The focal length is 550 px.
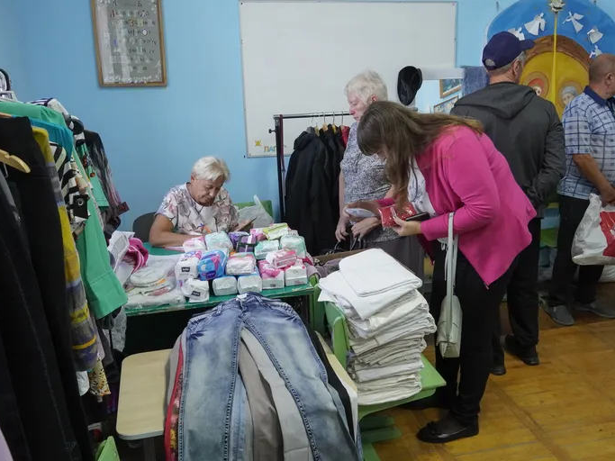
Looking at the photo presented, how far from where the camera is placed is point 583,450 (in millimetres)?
2233

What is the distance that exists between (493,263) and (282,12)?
7.85 ft

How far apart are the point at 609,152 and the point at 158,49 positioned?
2.86 m

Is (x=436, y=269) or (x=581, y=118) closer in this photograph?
(x=436, y=269)

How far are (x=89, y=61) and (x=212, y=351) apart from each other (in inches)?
101

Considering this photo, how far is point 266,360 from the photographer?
1.60 meters

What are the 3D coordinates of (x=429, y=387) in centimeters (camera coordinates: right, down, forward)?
(45, 58, 202)

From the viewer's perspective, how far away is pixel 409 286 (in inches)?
75.1

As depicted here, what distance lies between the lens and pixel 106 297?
143 cm

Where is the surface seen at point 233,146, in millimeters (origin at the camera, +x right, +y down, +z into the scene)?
(-506, -578, 3789)

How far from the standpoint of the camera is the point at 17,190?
39.7 inches

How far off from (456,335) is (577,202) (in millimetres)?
1758

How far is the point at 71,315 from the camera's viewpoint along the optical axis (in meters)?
1.22

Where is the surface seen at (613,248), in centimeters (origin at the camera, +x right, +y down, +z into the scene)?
(183, 11, 324)

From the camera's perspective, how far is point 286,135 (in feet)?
12.5

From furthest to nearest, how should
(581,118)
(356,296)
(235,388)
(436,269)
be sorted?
1. (581,118)
2. (436,269)
3. (356,296)
4. (235,388)

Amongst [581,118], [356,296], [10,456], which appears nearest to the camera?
[10,456]

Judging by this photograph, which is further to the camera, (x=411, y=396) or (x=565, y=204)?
(x=565, y=204)

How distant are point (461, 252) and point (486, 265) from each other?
105 mm

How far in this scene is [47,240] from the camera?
3.51ft

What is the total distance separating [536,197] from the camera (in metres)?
2.61

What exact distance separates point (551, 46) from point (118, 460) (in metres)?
3.90
